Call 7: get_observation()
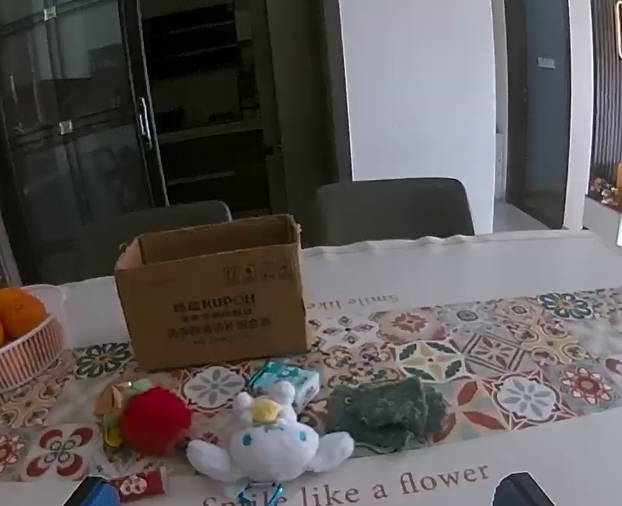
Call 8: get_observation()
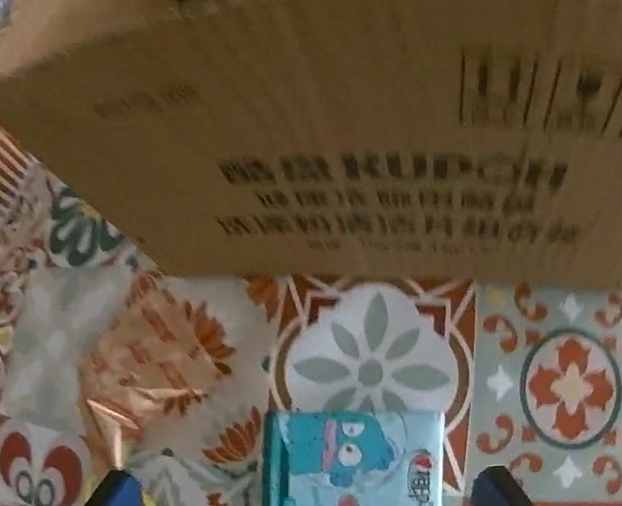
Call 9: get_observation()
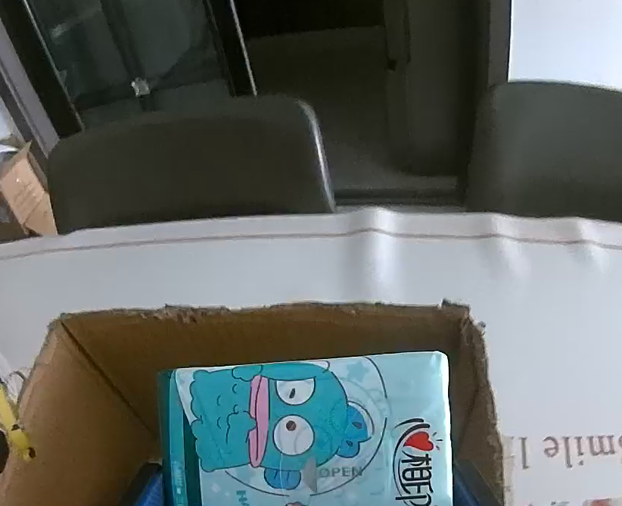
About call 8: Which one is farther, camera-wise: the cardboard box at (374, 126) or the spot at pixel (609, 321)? the spot at pixel (609, 321)
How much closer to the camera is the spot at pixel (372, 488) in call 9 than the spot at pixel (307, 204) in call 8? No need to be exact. 68 millimeters
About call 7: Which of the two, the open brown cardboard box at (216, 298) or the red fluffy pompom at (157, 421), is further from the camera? the open brown cardboard box
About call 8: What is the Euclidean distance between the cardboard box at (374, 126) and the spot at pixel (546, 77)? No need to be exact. about 45 millimeters
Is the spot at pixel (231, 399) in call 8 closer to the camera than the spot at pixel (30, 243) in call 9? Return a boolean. true
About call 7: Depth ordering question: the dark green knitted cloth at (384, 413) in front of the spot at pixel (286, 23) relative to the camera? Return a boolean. true
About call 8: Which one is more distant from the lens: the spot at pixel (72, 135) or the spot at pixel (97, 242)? the spot at pixel (97, 242)
